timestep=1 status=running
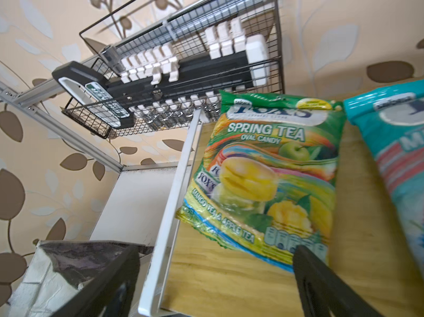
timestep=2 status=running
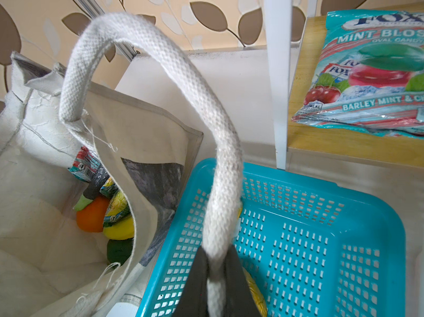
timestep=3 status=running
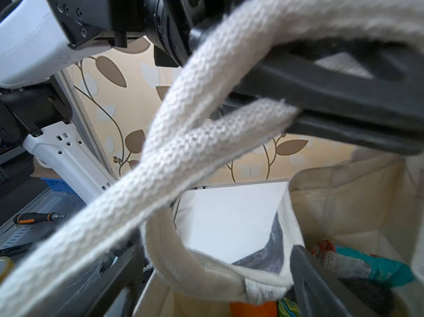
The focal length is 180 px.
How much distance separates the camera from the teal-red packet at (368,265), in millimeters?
232
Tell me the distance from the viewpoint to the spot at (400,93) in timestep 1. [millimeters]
132
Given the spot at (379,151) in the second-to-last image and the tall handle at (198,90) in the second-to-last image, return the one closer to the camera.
tall handle at (198,90) in the second-to-last image
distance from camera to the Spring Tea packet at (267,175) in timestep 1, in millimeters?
141
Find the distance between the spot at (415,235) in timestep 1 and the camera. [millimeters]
92
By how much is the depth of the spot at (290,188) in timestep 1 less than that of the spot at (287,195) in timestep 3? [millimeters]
72
